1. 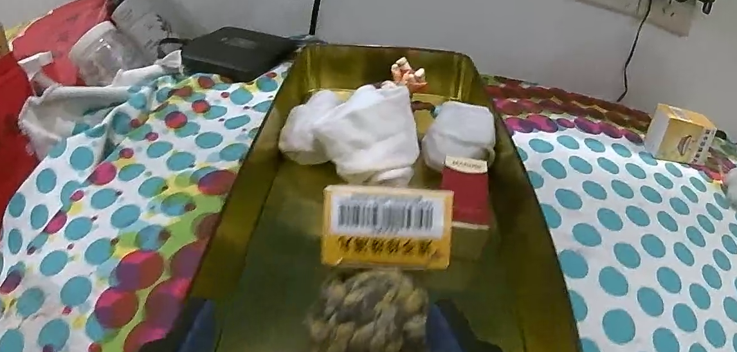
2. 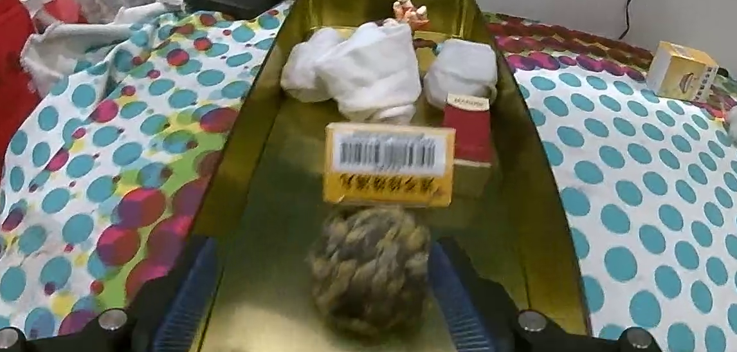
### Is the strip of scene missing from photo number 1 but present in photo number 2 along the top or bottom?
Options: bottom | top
bottom

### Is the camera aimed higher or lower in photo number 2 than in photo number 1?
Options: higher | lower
lower

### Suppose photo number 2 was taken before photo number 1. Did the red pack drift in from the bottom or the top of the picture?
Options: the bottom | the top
the top

